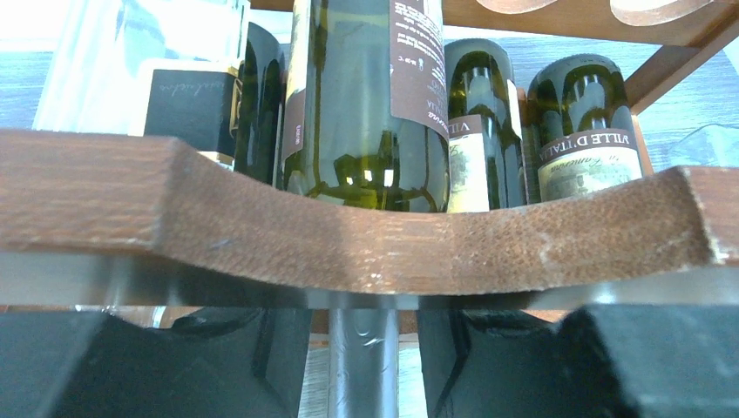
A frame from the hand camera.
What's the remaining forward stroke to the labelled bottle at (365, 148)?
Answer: 0.018 m
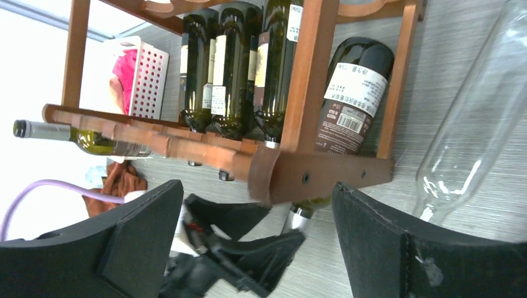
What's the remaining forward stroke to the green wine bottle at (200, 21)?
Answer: 0.395 m
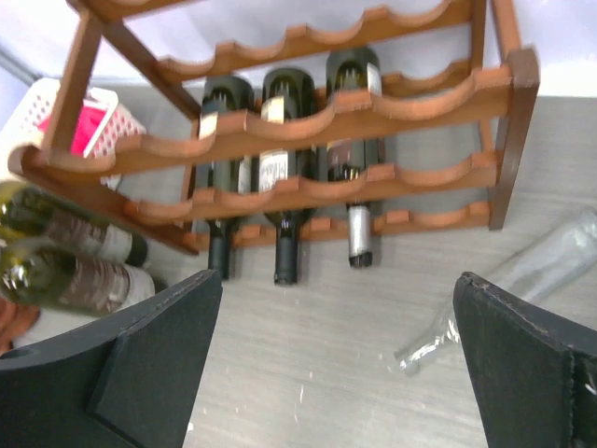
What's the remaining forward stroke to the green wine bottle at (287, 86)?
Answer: 0.410 m
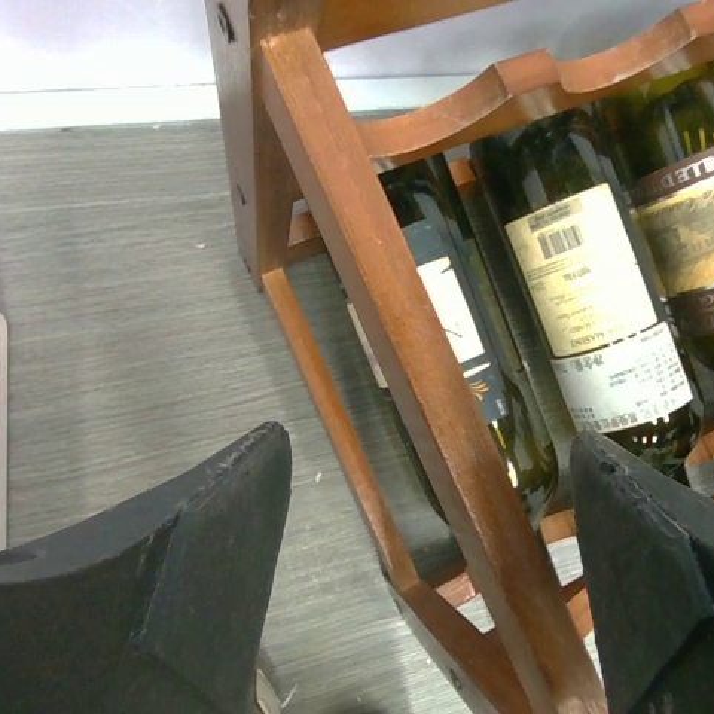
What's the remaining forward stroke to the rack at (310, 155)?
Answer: 0.033 m
